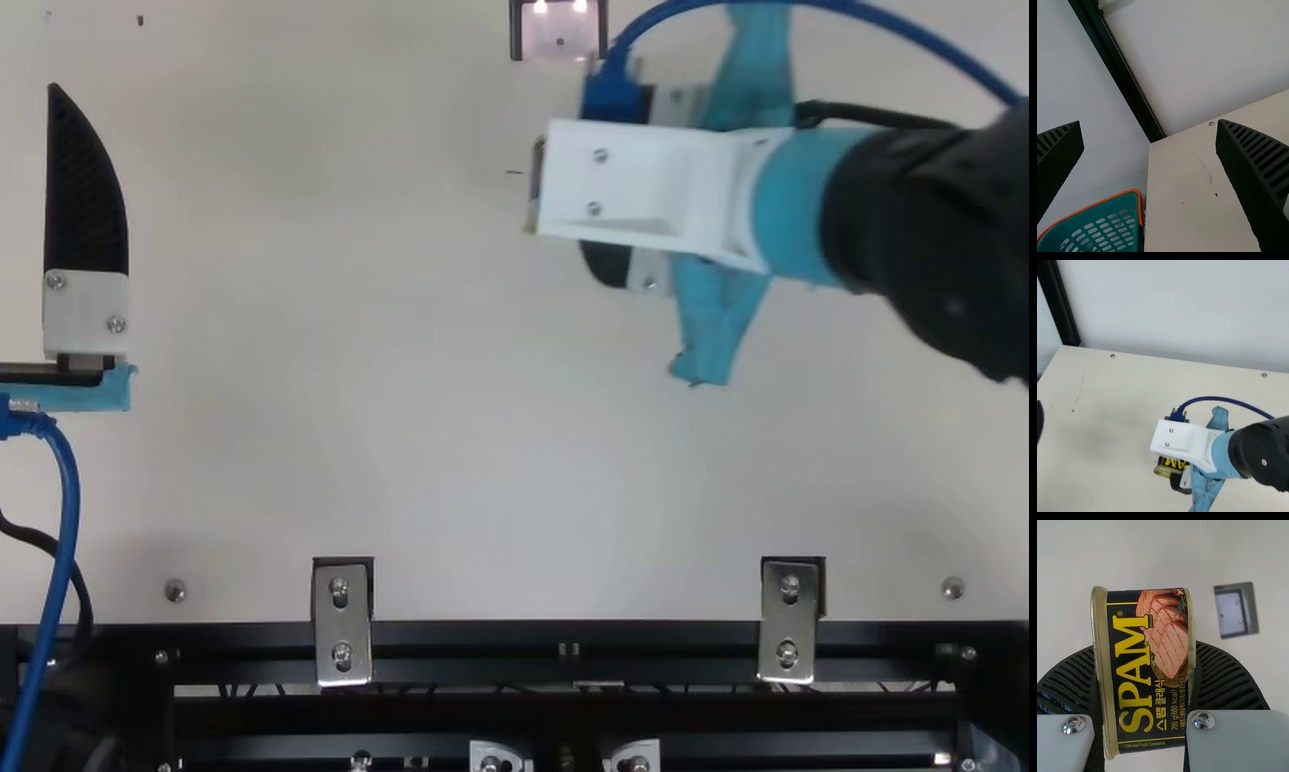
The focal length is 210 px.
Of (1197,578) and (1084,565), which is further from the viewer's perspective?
(1197,578)

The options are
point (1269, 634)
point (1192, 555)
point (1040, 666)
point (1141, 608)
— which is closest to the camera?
point (1141, 608)

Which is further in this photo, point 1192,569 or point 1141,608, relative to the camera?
point 1192,569

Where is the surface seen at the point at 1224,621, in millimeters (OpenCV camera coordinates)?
(71, -28, 237)

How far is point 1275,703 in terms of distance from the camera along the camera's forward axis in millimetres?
256

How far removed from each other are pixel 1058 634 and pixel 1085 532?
0.338 ft

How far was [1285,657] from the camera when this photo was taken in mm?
257

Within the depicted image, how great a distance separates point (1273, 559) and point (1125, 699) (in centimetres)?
25.1

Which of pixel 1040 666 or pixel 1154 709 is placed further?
pixel 1040 666

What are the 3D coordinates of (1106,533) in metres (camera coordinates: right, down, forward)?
(-0.056, -0.112, 0.205)

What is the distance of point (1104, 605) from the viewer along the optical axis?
0.090 meters

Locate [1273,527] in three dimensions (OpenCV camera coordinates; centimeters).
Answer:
(13.4, -14.3, 24.5)

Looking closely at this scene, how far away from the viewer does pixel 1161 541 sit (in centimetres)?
21.8

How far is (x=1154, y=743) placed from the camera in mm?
100

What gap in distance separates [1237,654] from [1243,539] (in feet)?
0.442

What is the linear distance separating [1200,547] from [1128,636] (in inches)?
7.11

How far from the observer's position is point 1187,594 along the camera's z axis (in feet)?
0.312

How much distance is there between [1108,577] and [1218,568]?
0.400ft

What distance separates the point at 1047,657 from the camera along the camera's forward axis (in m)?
0.199

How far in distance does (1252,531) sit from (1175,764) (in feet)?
0.933

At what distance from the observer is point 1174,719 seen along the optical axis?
0.099 m

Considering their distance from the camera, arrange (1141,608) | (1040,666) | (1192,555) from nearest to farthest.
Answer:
(1141,608) → (1040,666) → (1192,555)

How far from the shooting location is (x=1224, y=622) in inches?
9.34
